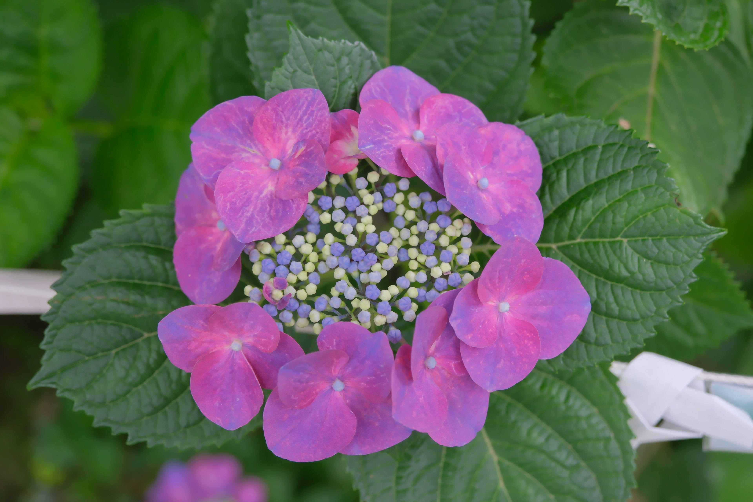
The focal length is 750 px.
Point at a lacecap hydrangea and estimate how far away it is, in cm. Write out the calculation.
Pixel: (363, 268)
Edges: (176, 271), (565, 265)
Apparent size = √((565 - 176)² + (271 - 265)²) = 389 px
True size ≈ 12.4 cm
Depth = focal length × true size / apparent size = 750 × 12.4 / 389 = 23.9 cm
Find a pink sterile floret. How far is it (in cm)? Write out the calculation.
Pixel: (437, 381)
Edges: (427, 309), (446, 445)
Apparent size = √((446 - 427)² + (445 - 309)²) = 137 px
True size ≈ 4.2 cm
Depth = focal length × true size / apparent size = 750 × 4.2 / 137 = 23.0 cm
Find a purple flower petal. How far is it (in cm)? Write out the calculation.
Pixel: (555, 308)
Edges: (550, 358), (557, 260)
Apparent size = √((557 - 550)² + (358 - 260)²) = 98 px
True size ≈ 3.1 cm
Depth = focal length × true size / apparent size = 750 × 3.1 / 98 = 23.7 cm
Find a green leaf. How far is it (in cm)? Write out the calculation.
Pixel: (614, 232)
Edges: (584, 117), (641, 343)
Apparent size = √((641 - 584)² + (343 - 117)²) = 233 px
True size ≈ 8.2 cm
Depth = focal length × true size / apparent size = 750 × 8.2 / 233 = 26.4 cm
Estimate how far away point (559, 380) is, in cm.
30.0
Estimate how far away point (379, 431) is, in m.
0.23
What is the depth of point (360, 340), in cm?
22.1
